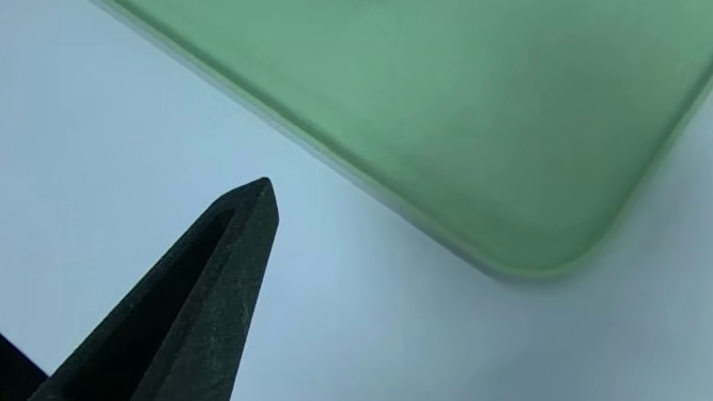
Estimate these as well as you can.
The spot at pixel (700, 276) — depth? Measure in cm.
24.0 cm

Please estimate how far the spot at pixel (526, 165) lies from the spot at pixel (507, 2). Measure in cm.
7.1 cm

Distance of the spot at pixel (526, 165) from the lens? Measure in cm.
26.9 cm

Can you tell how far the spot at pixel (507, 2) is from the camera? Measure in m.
0.287 m

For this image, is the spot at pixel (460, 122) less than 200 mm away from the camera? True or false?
false

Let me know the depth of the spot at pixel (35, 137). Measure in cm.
34.3 cm

